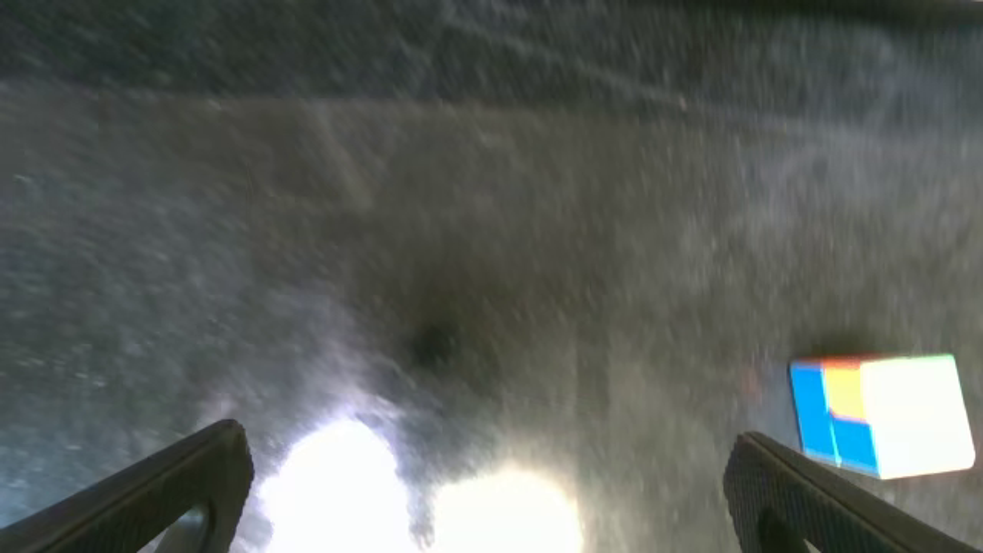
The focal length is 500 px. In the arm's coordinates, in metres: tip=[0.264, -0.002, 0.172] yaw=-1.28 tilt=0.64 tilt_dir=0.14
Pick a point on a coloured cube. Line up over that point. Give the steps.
Coloured cube: at (882, 413)
Where the gripper would land: (454, 389)
Offset right in the picture ~ 0.201 m
Offset up in the picture ~ -0.005 m
Picture right, in the arm's axes = (cos(yaw), sin(yaw)) = (cos(-1.28), sin(-1.28)) = (0.287, -0.958)
Picture up, in the arm's axes = (-sin(yaw), cos(yaw)) = (0.958, 0.287)
Move = offset right * picture right + offset up * picture up = 0.201 * (0.287, -0.958) + (-0.005) * (0.958, 0.287) = (0.053, -0.194) m
New position = tip + move = (0.264, -0.002) + (0.053, -0.194) = (0.317, -0.196) m
Length of the move = sqrt(0.053**2 + (-0.194)**2) = 0.201 m
Already lined up (within 0.02 m)? 0.201 >= 0.02, so no
